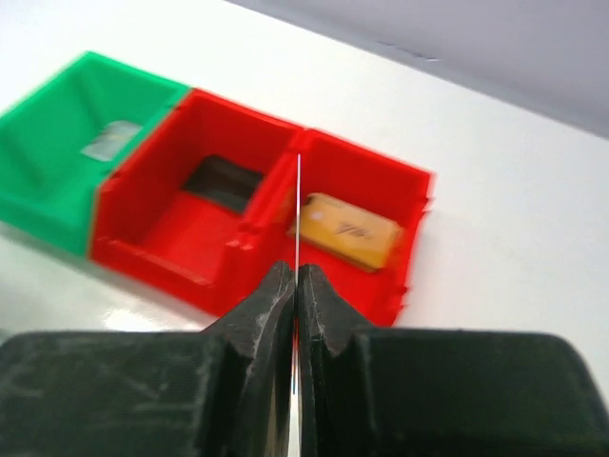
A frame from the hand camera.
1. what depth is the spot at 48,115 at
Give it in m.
0.347m.
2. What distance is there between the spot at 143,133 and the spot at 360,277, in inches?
9.1in.
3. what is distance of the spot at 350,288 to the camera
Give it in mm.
341mm.
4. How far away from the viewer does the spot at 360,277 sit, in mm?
349mm.
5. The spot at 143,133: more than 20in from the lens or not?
Nope.
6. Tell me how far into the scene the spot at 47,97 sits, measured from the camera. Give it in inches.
13.4in.
